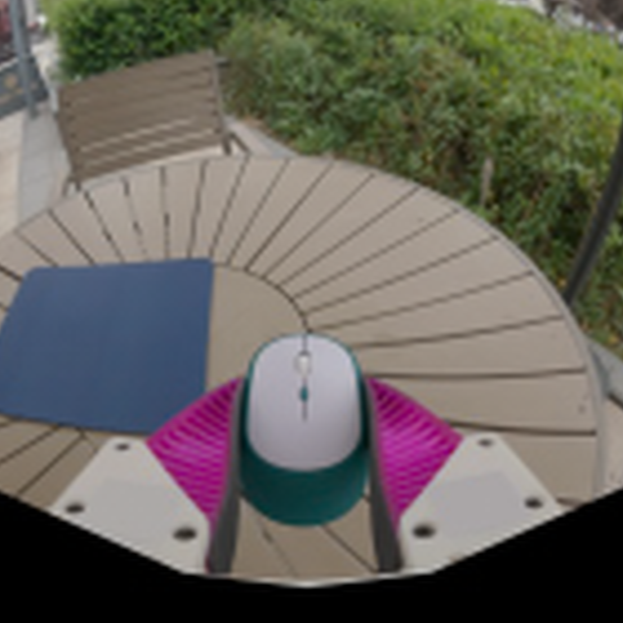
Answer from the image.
### What depth would a depth sensor at the camera report for the spot at (109, 424)? I need it in mm.
283 millimetres

### Which one's nearer, the spot at (562, 122) or the spot at (238, 100)?
The spot at (562, 122)

### Which would the camera see as farther away: the spot at (313, 140) or the spot at (95, 473)?
The spot at (313, 140)

### Tell me how far into the scene the spot at (327, 42) sits, measured from the camera. I need it in mm.
2079 millimetres

